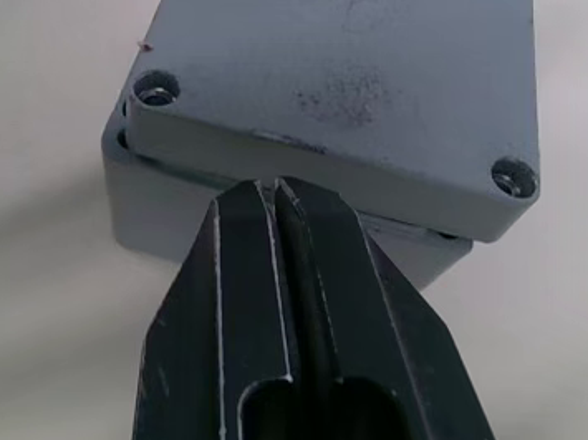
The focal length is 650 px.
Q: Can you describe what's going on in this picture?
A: A dark gripper with worn, pale edges reaches toward a grey box on a light surface. The box's lid has recessed screws in its corners and dark smudges on top, and it sits askew on the base.
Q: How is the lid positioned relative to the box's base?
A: The lid is resting crookedly on top of the base, not lined up with it.
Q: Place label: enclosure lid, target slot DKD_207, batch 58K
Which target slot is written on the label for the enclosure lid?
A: Slot DKD_207
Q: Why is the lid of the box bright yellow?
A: It isn't yellow; the lid is grey.
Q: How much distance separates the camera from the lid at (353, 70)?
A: 11.1 centimetres
